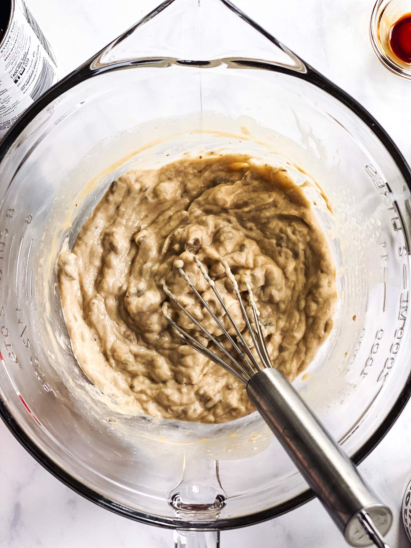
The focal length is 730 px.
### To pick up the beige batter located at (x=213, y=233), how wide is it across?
about 14 centimeters

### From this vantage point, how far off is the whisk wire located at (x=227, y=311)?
about 37 centimeters

